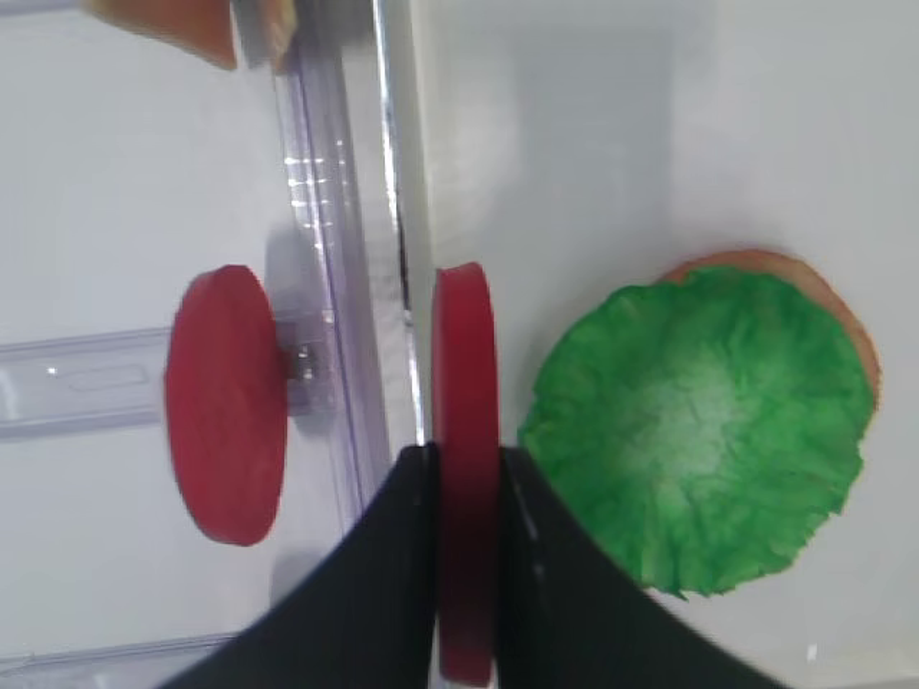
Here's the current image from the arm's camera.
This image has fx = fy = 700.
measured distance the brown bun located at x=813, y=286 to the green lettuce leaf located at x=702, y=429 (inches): 2.3
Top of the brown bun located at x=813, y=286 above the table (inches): 0.7
